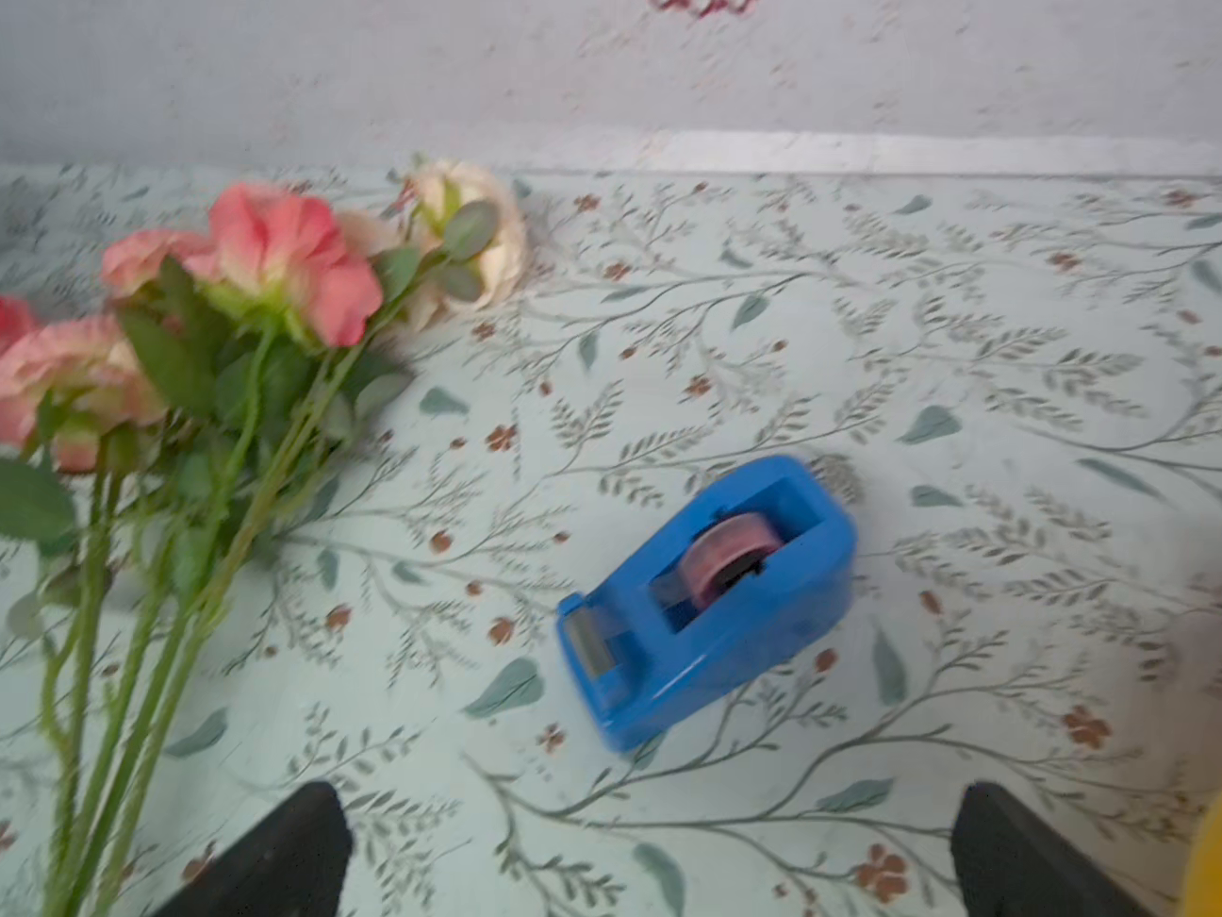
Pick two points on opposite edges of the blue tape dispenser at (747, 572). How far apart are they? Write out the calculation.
True size ≈ 11.2 cm
Edges: (579, 685), (842, 510)
Size in pixels = √((842 - 579)² + (685 - 510)²) = 316 px
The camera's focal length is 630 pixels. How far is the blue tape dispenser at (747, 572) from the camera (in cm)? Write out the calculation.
Distance = focal length · true size / size in pixels = 630 · 11.2 / 316 = 22.3 cm
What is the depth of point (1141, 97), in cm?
39.8
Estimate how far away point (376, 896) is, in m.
0.226
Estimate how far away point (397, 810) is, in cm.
24.1
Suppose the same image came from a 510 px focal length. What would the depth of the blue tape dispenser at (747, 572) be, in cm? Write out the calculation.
Distance = focal length · true size / size in pixels = 510 · 11.2 / 316 = 18.1 cm
